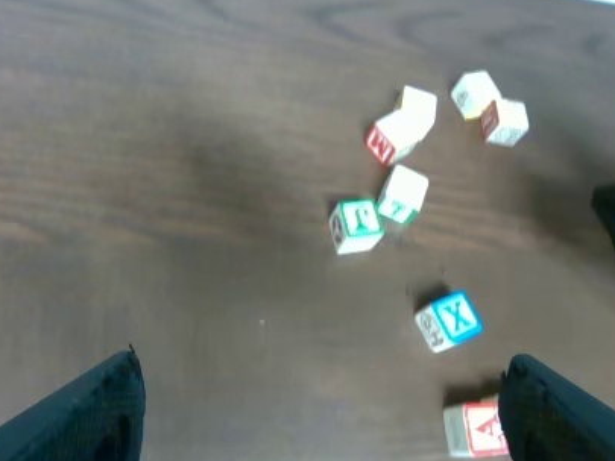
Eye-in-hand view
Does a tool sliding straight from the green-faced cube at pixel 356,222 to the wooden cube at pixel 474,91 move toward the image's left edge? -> no
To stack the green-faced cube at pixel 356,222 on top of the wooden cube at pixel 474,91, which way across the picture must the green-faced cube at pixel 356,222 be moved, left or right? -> right
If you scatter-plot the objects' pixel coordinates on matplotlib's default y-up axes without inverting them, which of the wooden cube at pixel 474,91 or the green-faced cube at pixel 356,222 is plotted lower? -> the wooden cube
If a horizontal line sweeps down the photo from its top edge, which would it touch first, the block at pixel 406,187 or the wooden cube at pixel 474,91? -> the wooden cube
